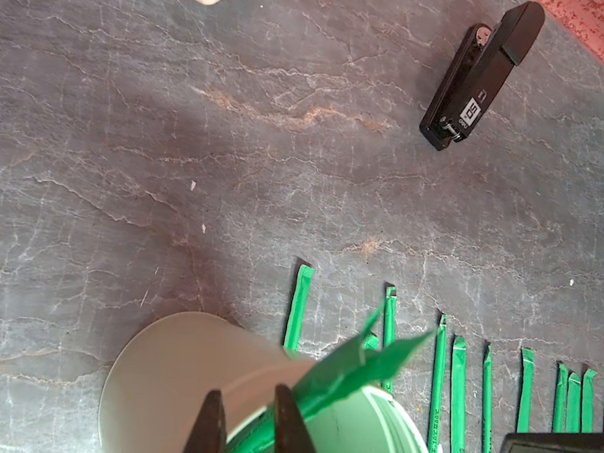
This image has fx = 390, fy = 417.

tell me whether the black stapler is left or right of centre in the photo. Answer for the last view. right
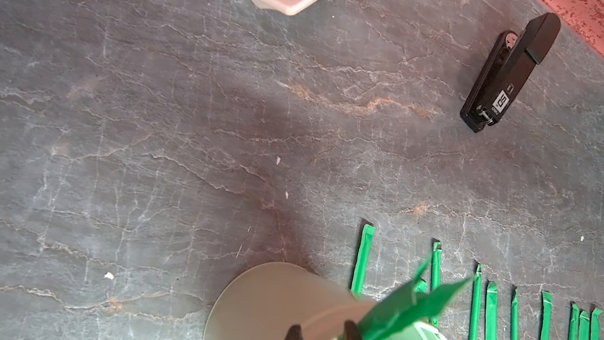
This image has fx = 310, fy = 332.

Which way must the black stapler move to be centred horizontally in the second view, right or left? left
